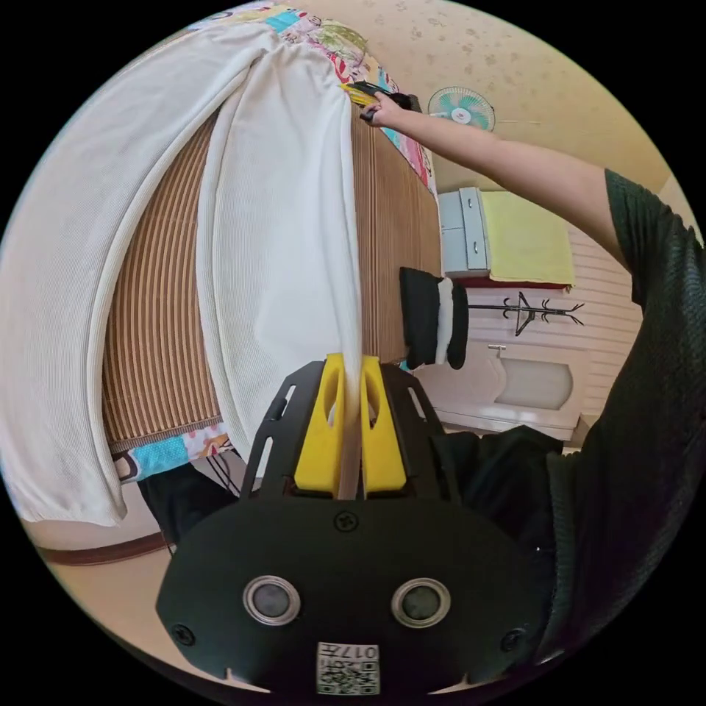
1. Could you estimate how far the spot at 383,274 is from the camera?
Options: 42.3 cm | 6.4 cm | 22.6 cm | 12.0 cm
42.3 cm
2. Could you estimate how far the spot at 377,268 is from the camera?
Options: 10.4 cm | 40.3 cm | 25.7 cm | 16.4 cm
40.3 cm
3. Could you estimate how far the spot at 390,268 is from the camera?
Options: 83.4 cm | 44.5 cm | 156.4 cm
44.5 cm
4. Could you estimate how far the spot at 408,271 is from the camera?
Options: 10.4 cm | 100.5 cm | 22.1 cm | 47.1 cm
47.1 cm
